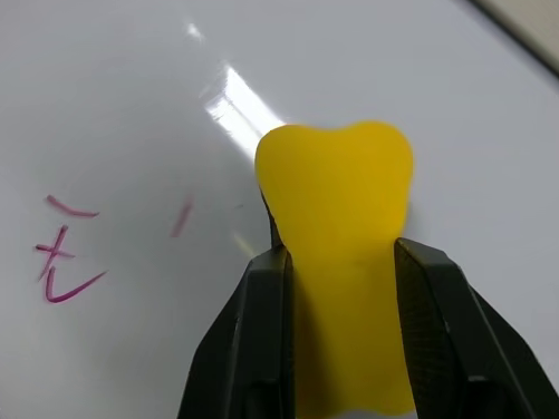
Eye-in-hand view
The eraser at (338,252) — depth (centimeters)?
9.7 cm
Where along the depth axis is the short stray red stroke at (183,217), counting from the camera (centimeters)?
14.2 cm
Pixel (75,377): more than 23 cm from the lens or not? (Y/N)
N
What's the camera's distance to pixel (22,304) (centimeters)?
14.4 cm
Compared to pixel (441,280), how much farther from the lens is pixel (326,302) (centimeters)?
2.2 cm
